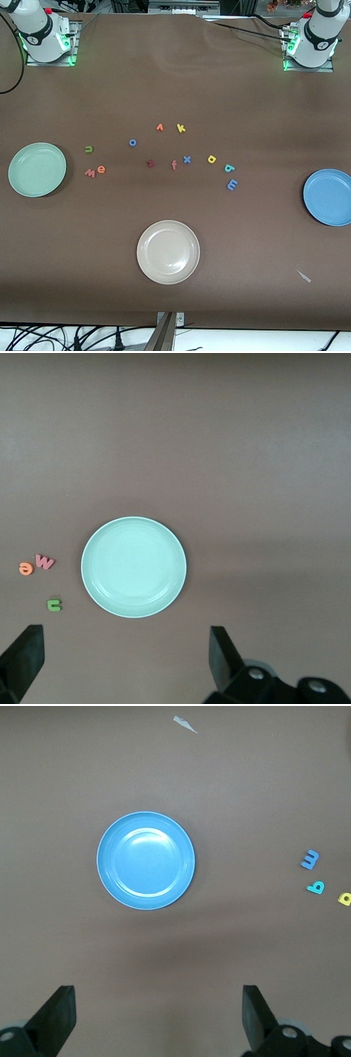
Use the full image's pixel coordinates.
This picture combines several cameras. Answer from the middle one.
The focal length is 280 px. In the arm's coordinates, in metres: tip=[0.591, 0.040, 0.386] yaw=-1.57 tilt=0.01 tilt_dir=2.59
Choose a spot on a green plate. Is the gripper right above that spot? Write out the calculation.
Green plate: pixel (134, 566)
Going straight down, the gripper lands at: (141, 535)
Offset right in the picture ≈ -0.016 m
Offset up in the picture ≈ -0.062 m
Picture right, in the arm's axes = (cos(yaw), sin(yaw)) = (cos(-1.57), sin(-1.57)) = (0.001, -1.000)
Picture up, in the arm's axes = (-sin(yaw), cos(yaw)) = (1.000, 0.001)
Move = offset right × picture right + offset up × picture up = -0.016 × (0.001, -1.000) + (-0.062) × (1.000, 0.001) = (-0.062, 0.016) m
Target = tip + move = (0.591, 0.040) + (-0.062, 0.016) = (0.529, 0.056) m
Length of the move = √((-0.062)² + 0.016²) = 0.064 m
Lined up (within 0.02 m)? 0.064 ≥ 0.02, so no
